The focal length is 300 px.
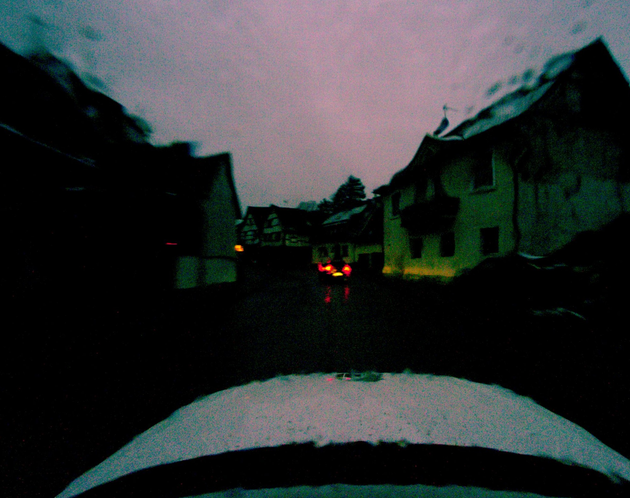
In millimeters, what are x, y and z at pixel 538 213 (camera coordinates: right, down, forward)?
(9071, -1446, 11325)

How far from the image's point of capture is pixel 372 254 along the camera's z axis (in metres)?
32.6

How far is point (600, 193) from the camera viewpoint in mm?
11914

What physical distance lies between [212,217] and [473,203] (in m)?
11.6

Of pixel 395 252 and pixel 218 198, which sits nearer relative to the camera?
pixel 218 198

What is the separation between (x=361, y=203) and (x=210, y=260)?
102ft

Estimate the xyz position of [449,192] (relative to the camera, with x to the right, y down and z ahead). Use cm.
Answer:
(717, -296, 1544)

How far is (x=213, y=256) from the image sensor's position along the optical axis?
1216cm

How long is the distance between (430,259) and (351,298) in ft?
24.7

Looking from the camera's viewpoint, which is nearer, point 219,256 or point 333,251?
point 219,256

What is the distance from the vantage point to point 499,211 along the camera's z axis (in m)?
12.2

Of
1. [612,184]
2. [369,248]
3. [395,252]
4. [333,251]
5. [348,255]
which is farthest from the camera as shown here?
[333,251]

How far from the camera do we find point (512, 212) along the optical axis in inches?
455

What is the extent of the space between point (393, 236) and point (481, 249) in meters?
8.27

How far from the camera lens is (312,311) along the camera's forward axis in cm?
867

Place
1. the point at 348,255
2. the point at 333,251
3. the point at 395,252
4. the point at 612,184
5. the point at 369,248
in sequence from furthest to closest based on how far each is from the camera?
1. the point at 333,251
2. the point at 348,255
3. the point at 369,248
4. the point at 395,252
5. the point at 612,184

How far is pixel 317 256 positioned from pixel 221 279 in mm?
30099

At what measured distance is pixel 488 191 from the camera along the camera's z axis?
12.9 metres

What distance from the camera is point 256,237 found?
5685 cm

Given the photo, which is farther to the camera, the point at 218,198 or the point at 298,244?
the point at 298,244

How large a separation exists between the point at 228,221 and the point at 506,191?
472 inches

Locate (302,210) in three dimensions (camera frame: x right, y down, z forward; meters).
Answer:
(-1.97, -6.08, 49.94)

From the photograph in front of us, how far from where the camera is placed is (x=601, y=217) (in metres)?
11.9
